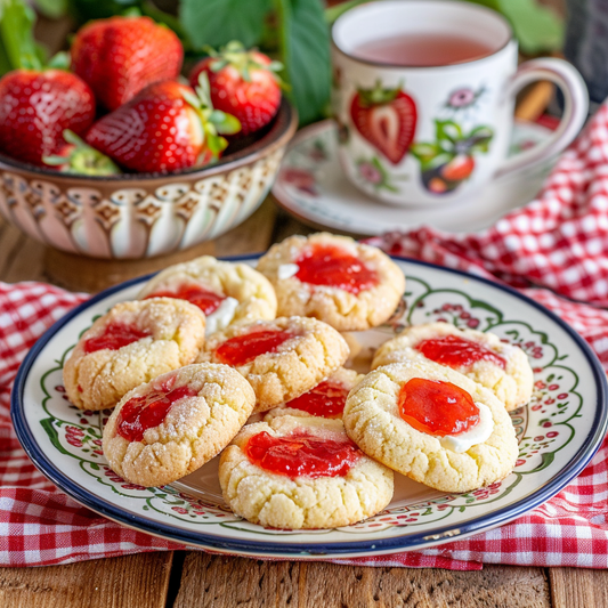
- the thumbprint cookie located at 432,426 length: 59 millimeters.
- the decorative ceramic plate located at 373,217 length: 128 millimeters.
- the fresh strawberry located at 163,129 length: 62 millimeters.
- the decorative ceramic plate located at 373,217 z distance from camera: 579 millimeters.
